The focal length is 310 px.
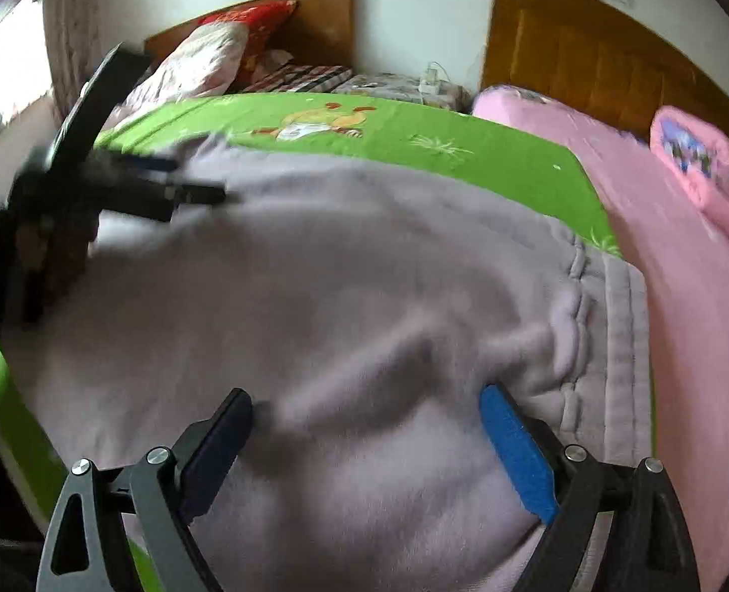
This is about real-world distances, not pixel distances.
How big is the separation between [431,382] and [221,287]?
0.113 metres

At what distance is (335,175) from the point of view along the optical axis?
8.01 inches

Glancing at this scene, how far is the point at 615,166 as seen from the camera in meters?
0.548

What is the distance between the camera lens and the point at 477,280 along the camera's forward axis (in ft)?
0.474

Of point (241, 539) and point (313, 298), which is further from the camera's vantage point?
point (313, 298)

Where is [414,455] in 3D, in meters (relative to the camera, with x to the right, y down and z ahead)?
(0.018, 0.057, 0.101)

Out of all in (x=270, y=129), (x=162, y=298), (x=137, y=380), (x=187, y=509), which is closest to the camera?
(x=187, y=509)

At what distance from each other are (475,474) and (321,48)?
168.8 cm

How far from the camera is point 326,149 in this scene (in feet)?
0.902

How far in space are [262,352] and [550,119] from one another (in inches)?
38.59

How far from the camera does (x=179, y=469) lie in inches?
2.41

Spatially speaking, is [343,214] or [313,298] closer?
[313,298]

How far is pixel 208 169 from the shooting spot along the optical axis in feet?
0.749

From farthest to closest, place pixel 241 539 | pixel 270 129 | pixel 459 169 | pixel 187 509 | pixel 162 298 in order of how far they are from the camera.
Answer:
pixel 270 129
pixel 459 169
pixel 162 298
pixel 241 539
pixel 187 509

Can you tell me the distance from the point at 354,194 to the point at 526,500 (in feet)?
0.593

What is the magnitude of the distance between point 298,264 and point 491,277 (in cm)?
9.8

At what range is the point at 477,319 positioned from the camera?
0.433ft

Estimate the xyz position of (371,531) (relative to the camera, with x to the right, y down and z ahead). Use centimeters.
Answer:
(0.2, 8.0, 8.4)

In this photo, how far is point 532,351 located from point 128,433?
0.184 metres

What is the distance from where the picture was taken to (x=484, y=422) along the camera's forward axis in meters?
0.103

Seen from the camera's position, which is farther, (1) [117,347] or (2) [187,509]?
(1) [117,347]

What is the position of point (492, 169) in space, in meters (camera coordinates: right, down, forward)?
(0.124, -0.124, 0.266)

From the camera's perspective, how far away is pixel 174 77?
0.940 m
